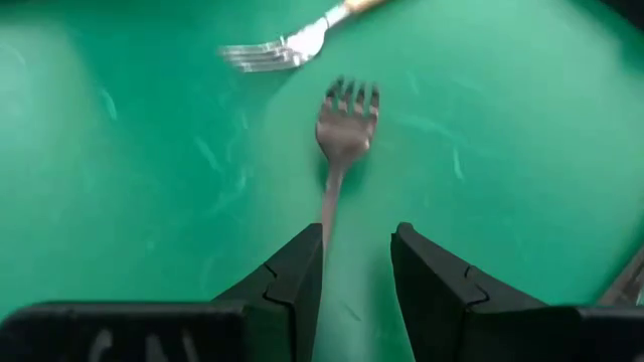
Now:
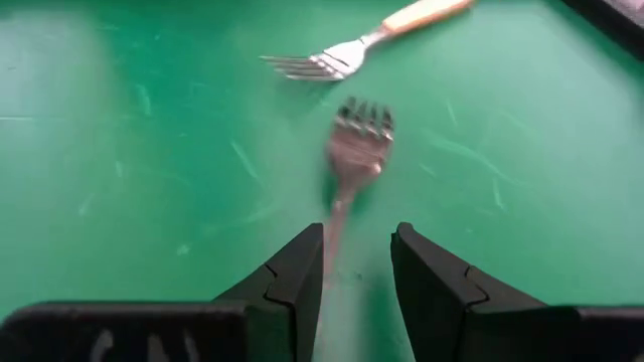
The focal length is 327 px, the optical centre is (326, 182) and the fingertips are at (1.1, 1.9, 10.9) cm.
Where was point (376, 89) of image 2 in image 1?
[338, 70]
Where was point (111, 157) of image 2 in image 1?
[80, 163]
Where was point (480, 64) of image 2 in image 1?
[445, 34]
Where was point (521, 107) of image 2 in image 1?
[487, 74]
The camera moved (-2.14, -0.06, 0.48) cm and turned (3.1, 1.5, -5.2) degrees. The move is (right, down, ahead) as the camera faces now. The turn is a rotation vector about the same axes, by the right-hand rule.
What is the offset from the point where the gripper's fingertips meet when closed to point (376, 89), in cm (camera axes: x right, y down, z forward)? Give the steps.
Same point in image 1: (338, 70)
Lens distortion: small
With the camera's turn undone = (338, 70) rotated by (-3.1, -1.5, 5.2) degrees = (338, 91)
Parallax in x = 338 - 376 = -38 px
Pixels from centre = 338 - 326 = 12 px
Depth = (focal length * move right - pixels from centre * move ahead) / parallax = (327 * (-2.14) - 12 * 0.48) / (-38) = (-699.78 - 5.76) / (-38) = -705.54 / (-38) = 18.6 cm
Right of the camera = (x - centre x) * depth / focal length = (376 - 326) * 18.6 / 327 = 2.8 cm
Down from the camera = (y - centre y) * depth / focal length = (89 - 182) * 18.6 / 327 = -5.3 cm
From the fingertips = (right, down, depth) - fingertips = (2.8, -5.3, 18.6) - (1.1, 1.9, 10.9) = (1.7, -7.2, 7.7) cm
Between the fingers? no
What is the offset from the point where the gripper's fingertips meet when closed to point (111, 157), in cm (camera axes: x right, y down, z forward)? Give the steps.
Same point in image 1: (80, 163)
Lens distortion: small
With the camera's turn undone = (80, 163) rotated by (-3.1, -1.5, 5.2) degrees = (69, 158)
Parallax in x = 69 - 111 = -42 px
Pixels from centre = 69 - 326 = -257 px
Depth = (focal length * move right - pixels from centre * move ahead) / parallax = (327 * (-2.14) - (-257) * 0.48) / (-42) = (-699.78 - (-123.36)) / (-42) = -576.42 / (-42) = 13.7 cm
Right of the camera = (x - centre x) * depth / focal length = (111 - 326) * 13.7 / 327 = -9.0 cm
Down from the camera = (y - centre y) * depth / focal length = (157 - 182) * 13.7 / 327 = -1.0 cm
From the fingertips = (right, down, depth) - fingertips = (-9.0, -1.0, 13.7) - (1.1, 1.9, 10.9) = (-10.1, -2.9, 2.8) cm
Between the fingers? no
